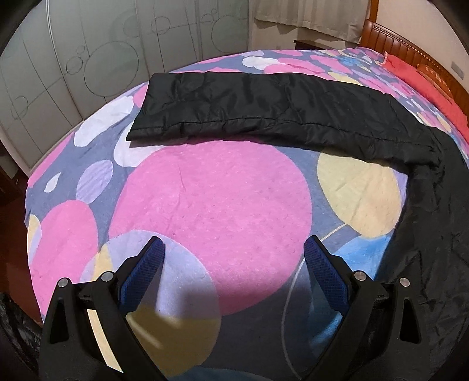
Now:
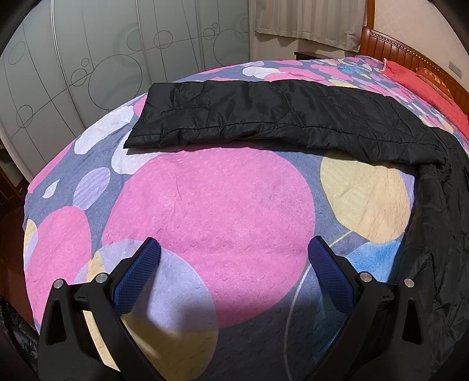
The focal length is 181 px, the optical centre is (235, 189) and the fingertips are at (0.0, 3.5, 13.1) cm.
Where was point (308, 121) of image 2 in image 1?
[307, 118]
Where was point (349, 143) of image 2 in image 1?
[346, 141]
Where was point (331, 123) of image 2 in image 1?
[330, 121]
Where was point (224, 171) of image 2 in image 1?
[226, 163]
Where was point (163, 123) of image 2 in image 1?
[165, 116]
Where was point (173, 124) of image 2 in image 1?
[175, 117]
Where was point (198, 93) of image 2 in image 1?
[199, 86]
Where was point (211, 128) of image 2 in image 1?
[213, 122]
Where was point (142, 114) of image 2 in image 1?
[143, 106]
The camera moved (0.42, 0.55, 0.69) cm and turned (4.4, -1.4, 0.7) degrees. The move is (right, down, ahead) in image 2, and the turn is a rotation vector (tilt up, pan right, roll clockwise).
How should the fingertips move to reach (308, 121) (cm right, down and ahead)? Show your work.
In image 1: (307, 118)
Lens distortion: too large to triangulate
Depth ≈ 15.5 cm
Right of the camera ≈ 7.0 cm
Down from the camera ≈ -6.5 cm
Offset = (right, down, depth) − fingertips = (7.0, -6.5, 15.5) − (0.0, 3.5, 13.1) = (7.0, -10.0, 2.4) cm
Between the fingers? no
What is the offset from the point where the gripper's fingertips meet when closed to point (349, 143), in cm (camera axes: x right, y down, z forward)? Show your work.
In image 1: (346, 141)
Lens distortion: too large to triangulate
Depth ≈ 14.3 cm
Right of the camera ≈ 10.9 cm
Down from the camera ≈ -4.4 cm
Offset = (right, down, depth) − fingertips = (10.9, -4.4, 14.3) − (0.0, 3.5, 13.1) = (10.9, -7.9, 1.2) cm
Between the fingers? no
